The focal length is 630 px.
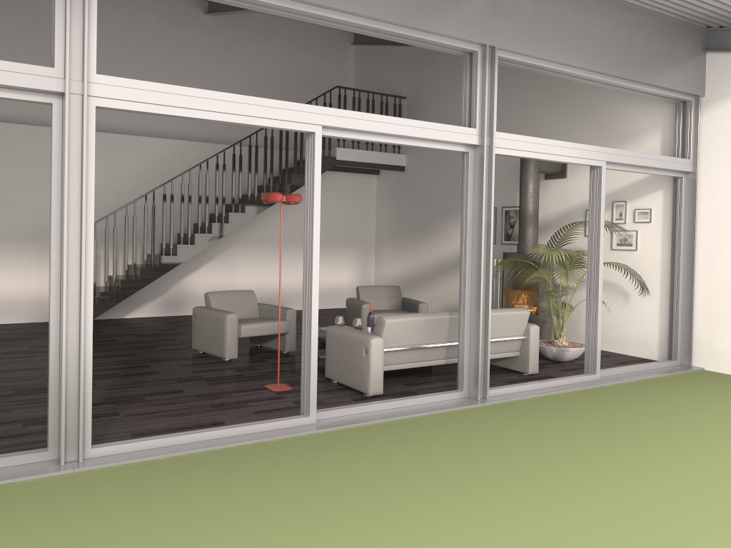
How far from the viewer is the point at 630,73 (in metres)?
6.41

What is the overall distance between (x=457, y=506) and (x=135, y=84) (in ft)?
10.2

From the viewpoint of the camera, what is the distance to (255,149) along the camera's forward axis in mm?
10486

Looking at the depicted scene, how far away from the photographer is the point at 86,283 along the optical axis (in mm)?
3822

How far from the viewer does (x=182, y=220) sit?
985cm

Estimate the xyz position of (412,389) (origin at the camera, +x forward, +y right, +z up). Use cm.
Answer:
(589, 44, -130)

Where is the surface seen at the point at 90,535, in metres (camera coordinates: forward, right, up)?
(2.92, -1.27, -1.32)

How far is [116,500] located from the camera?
3310 mm

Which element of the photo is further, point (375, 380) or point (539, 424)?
point (375, 380)

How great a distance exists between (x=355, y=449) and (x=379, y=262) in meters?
8.68

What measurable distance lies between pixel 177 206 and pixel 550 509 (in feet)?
28.9

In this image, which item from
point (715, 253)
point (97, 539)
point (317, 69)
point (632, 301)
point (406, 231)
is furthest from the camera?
point (317, 69)

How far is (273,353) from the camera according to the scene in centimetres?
753

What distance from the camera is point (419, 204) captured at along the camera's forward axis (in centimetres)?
1166

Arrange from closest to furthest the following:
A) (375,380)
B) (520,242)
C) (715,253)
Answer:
(375,380), (715,253), (520,242)

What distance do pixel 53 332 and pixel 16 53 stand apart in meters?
8.43

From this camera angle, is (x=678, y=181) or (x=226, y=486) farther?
(x=678, y=181)

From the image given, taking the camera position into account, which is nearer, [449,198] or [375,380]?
[375,380]

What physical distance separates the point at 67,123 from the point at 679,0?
18.1ft

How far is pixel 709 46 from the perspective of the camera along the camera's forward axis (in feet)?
23.2

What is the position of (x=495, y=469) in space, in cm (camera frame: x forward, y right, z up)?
(387, 80, -135)

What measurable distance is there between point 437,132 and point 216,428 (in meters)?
2.85

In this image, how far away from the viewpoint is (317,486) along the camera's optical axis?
355cm
